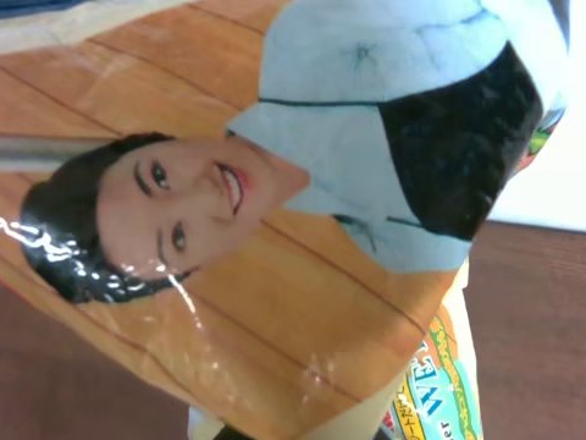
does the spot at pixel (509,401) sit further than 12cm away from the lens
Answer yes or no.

Yes

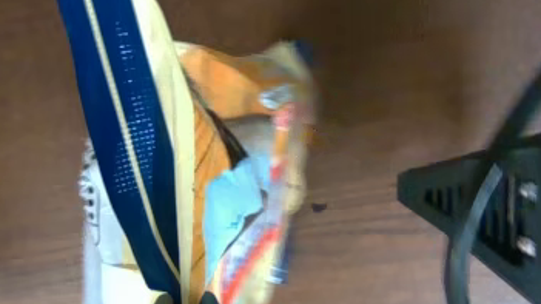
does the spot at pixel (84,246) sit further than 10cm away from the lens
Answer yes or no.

Yes

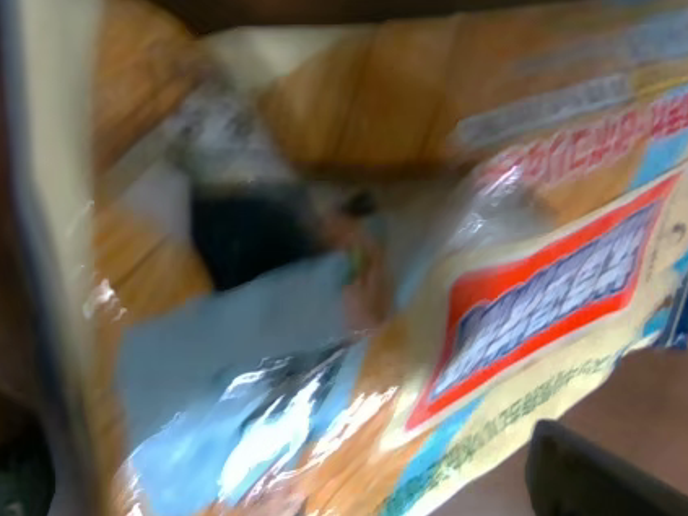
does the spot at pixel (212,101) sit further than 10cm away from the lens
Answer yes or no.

No

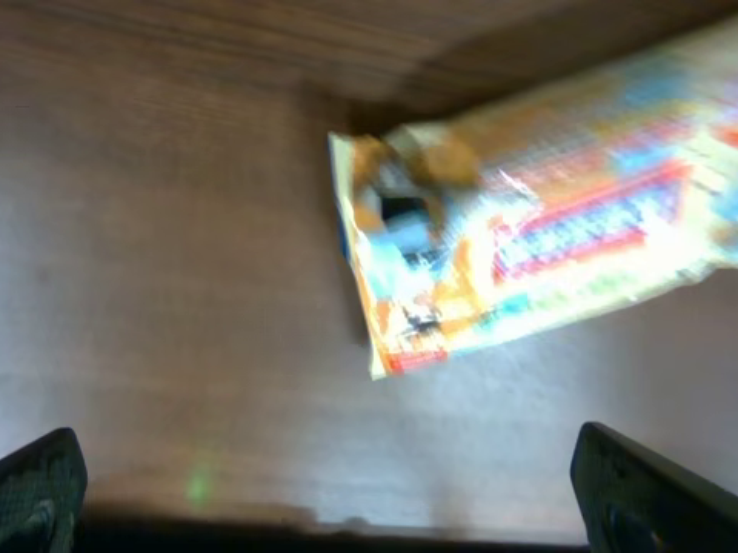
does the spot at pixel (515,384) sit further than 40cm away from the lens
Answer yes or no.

No

